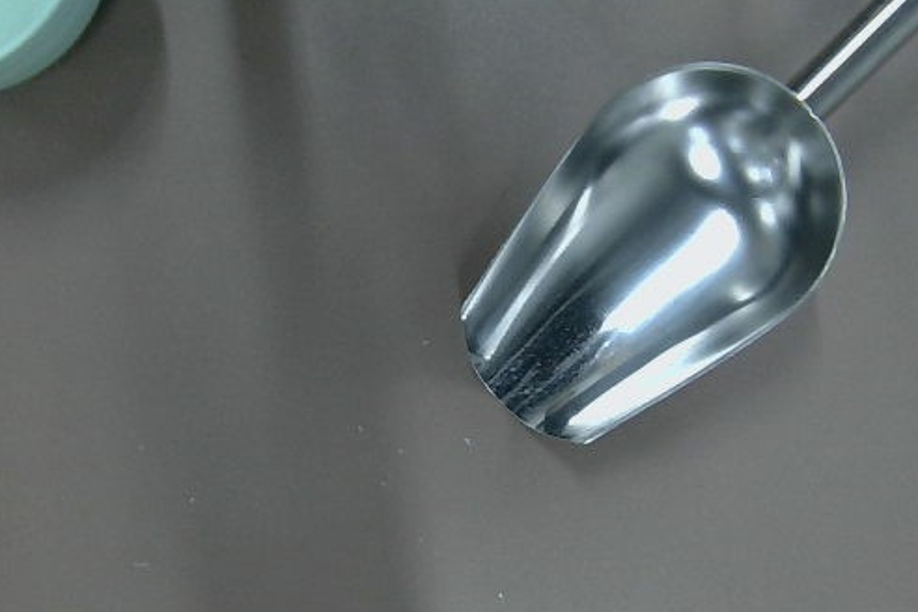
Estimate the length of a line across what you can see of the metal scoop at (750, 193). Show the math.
True size ≈ 9.2 cm
Opposite edges: (623, 92), (831, 257)
Size in pixels = √((831 - 623)² + (257 - 92)²) = 265 px
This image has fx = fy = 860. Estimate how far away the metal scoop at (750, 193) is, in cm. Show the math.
Depth = focal length · true size / size in pixels = 860 · 9.2 / 265 = 29.9 cm
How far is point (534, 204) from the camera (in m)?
0.317
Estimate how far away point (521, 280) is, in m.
0.323
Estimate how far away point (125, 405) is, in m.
0.355
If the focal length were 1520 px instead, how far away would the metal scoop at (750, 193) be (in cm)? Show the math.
Depth = focal length · true size / size in pixels = 1520 · 9.2 / 265 = 52.8 cm
